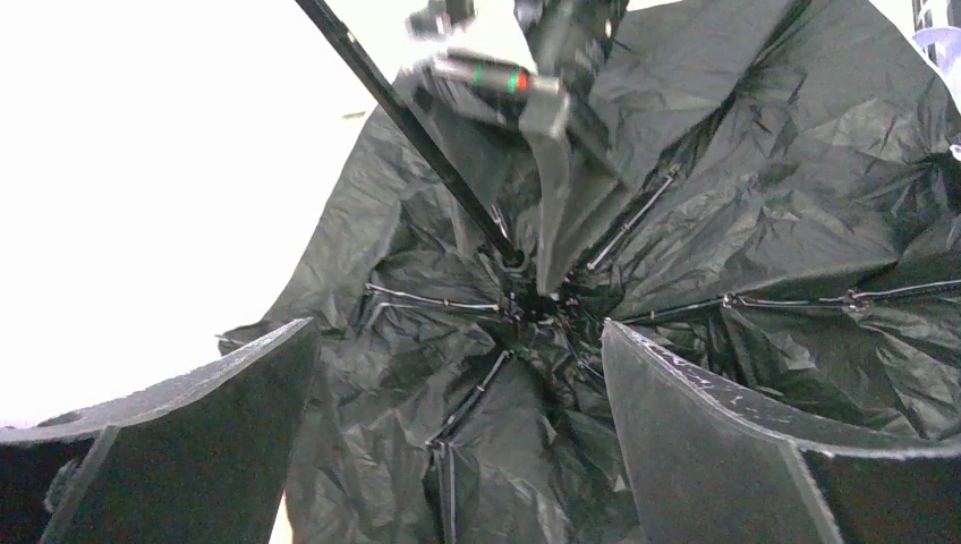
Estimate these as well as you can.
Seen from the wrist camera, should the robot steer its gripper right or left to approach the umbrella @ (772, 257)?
Right.
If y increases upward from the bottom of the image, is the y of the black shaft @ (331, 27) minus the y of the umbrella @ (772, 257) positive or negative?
Positive.
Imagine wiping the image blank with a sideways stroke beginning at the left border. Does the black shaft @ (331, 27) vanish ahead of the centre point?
Yes.
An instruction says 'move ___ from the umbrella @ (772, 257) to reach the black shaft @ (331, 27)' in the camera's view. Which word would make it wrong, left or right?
Right.
